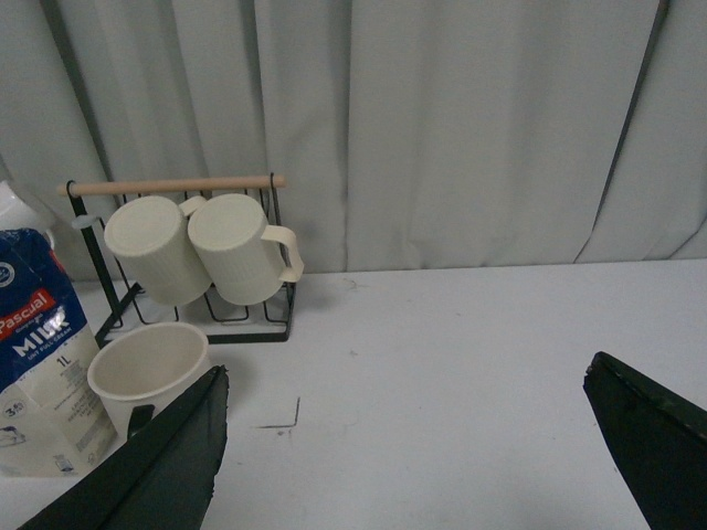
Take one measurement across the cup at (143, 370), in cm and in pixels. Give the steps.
Real size ≈ 9.3 cm
Opposite edges: (103, 402), (198, 328)
Size in pixels = √((198 − 103)² + (402 − 328)²) = 120 px
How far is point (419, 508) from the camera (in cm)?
33.7
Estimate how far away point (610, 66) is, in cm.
46.6
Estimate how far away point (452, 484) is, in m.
0.355
